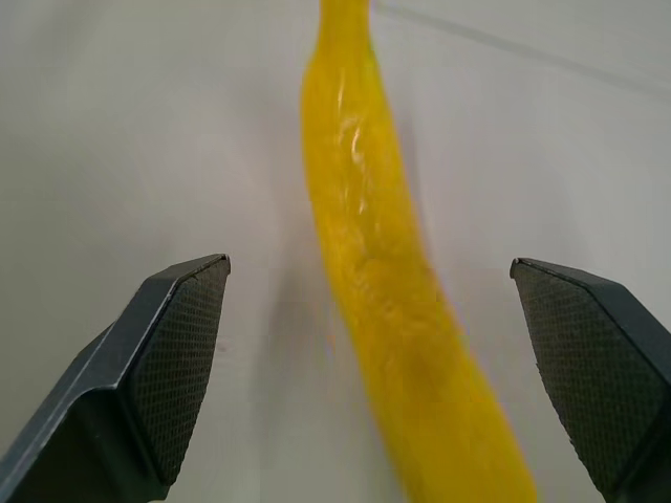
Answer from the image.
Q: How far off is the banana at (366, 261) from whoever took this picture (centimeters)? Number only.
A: 13
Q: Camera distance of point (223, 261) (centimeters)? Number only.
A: 10
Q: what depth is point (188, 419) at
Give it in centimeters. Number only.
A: 7
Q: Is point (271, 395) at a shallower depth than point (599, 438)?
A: No
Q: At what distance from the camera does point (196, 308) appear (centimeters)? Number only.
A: 8
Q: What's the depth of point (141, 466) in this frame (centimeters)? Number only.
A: 6
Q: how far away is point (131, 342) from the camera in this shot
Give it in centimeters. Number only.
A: 6
